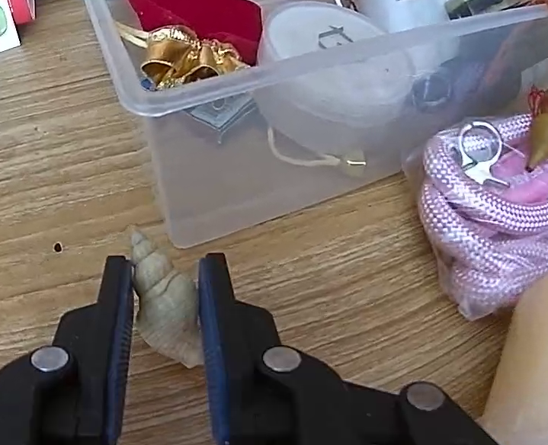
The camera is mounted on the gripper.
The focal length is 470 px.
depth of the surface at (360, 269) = 0.166 m
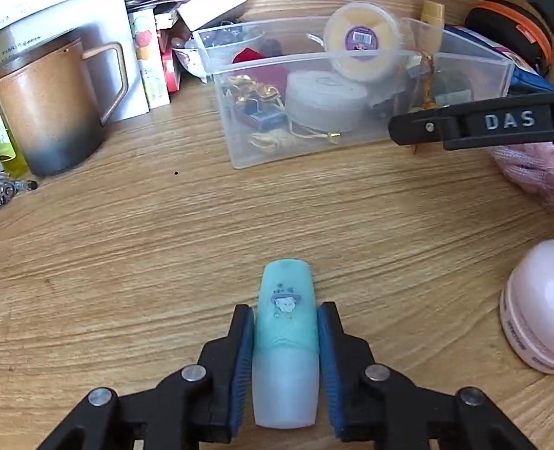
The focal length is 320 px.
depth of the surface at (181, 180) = 0.207 m
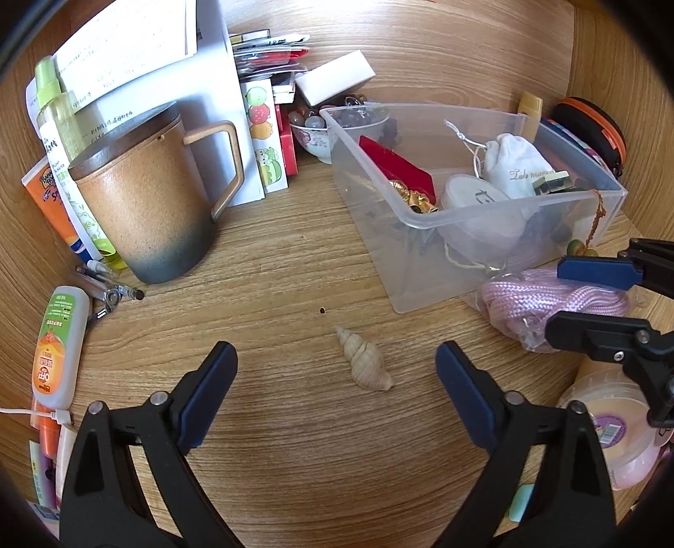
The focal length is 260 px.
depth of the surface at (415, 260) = 0.107 m
